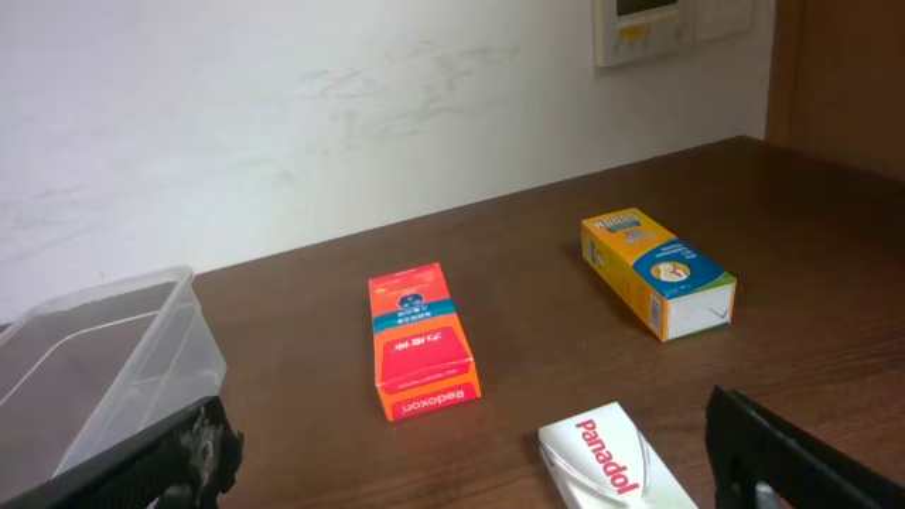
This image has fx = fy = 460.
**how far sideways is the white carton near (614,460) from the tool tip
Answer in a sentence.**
Measured sideways from the fingers, the position of the white carton near (614,460) is 8.8 cm right.

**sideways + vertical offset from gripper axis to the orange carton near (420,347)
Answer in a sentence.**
It's 2.1 cm left and 12.9 cm down in the gripper's frame.

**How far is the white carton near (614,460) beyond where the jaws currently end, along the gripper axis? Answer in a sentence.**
Depth-wise, along the approach, the white carton near (614,460) lies in front of the fingers by 10.4 cm.

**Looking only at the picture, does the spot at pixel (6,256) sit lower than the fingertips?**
No.

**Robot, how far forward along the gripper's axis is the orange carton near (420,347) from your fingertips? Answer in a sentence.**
For the fingertips to be even with the orange carton near (420,347), the arm must advance 20.2 cm.

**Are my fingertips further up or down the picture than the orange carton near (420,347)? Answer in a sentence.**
In the picture, the fingertips appear further down.

